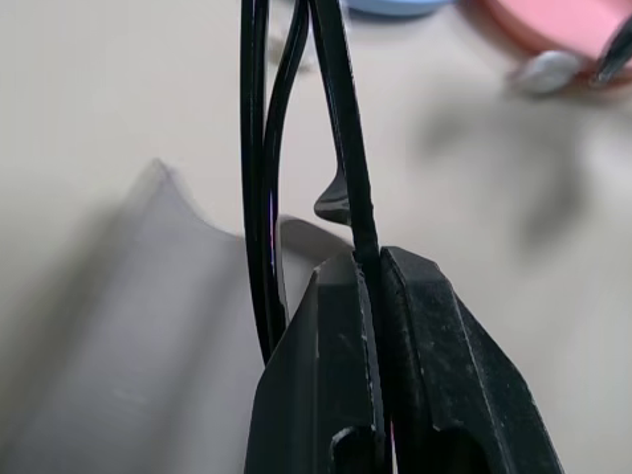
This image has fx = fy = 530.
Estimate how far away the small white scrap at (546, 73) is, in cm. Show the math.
Physical size ~ 5.5 cm
Edges: (517, 88), (580, 57)
Size in the image = sqrt((580 - 517)**2 + (88 - 57)**2) = 70 px
Depth = focal length * physical size / size in the image = 530 * 5.5 / 70 = 41.6 cm
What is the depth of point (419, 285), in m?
0.077
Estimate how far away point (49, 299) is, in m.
0.219
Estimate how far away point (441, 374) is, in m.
0.063
